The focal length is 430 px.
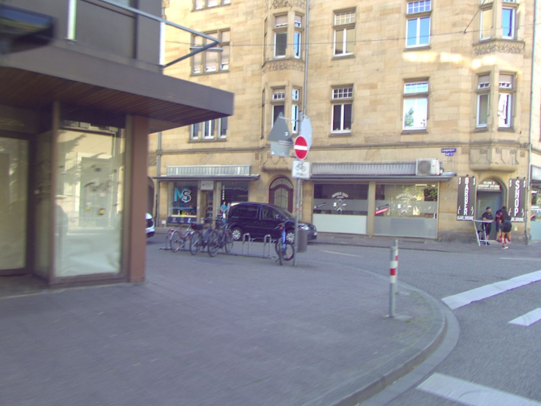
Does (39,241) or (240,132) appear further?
(240,132)

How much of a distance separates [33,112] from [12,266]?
8.05ft

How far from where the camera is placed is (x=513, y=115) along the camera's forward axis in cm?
2079

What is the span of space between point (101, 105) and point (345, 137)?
1741cm

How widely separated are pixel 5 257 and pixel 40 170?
147 cm

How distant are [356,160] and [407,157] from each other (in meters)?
2.48

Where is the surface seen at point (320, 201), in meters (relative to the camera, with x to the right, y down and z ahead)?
(2.61, -0.07, 23.30)

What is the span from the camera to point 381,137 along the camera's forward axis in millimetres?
22148

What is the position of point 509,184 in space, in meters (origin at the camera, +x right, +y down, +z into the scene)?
(11.28, -0.85, 21.41)

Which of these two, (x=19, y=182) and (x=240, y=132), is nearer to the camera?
(x=19, y=182)

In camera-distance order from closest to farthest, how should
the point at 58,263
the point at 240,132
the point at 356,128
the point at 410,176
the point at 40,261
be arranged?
the point at 58,263, the point at 40,261, the point at 410,176, the point at 356,128, the point at 240,132

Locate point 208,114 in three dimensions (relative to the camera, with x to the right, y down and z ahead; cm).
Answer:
(-106, -143, 731)

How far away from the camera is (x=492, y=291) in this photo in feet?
28.2

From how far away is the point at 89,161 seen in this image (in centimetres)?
675

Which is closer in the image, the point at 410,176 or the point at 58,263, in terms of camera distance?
the point at 58,263

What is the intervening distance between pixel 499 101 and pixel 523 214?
5343 mm

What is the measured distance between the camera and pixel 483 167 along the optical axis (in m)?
20.9

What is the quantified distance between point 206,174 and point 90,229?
1793 cm

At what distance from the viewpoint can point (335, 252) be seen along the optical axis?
587 inches

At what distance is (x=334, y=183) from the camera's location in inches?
1090

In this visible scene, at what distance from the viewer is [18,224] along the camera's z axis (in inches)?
272

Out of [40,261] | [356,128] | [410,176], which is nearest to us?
[40,261]

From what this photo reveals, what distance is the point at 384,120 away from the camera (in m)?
22.1
